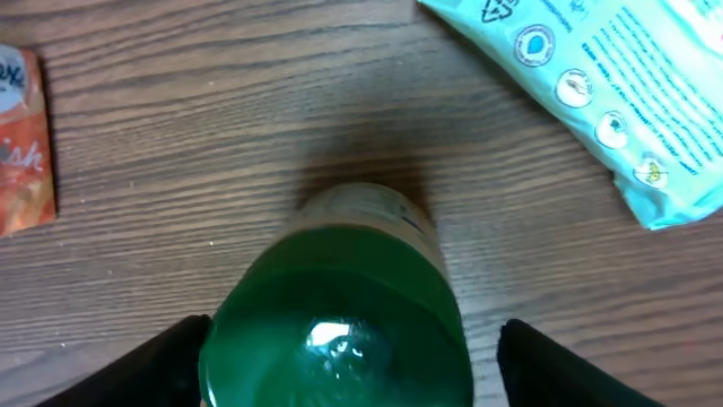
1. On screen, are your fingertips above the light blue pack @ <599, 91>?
No.
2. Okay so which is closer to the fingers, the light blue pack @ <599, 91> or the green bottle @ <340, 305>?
The green bottle.
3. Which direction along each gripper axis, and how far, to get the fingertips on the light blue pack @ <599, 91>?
3.1 inches right / 2.2 inches up / 2.0 inches forward.
